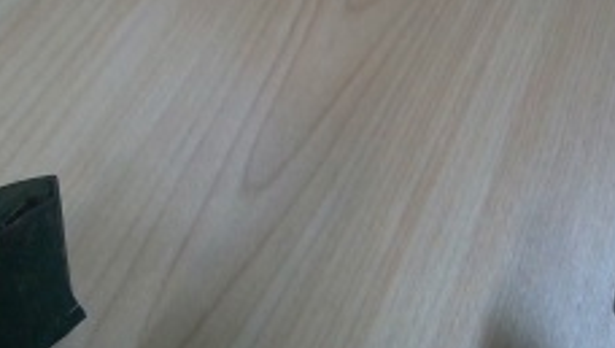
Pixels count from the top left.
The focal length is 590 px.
i need the depth for the surface at 222,66
Use a full sentence.
Along the camera's viewing axis, the surface at 222,66 is 14.5 centimetres out.

Compute the depth of the surface at 276,292 in camera coordinates. Use a full sentence.
The camera is separated from the surface at 276,292 by 11.7 centimetres.

At what distance from the camera does the surface at 570,244 appear? Use a full sentence.
From the lens, the surface at 570,244 is about 12.2 centimetres away.

What is the distance between the camera and the surface at 408,298? Use a full sentence.
In camera coordinates, the surface at 408,298 has a depth of 11.6 centimetres.

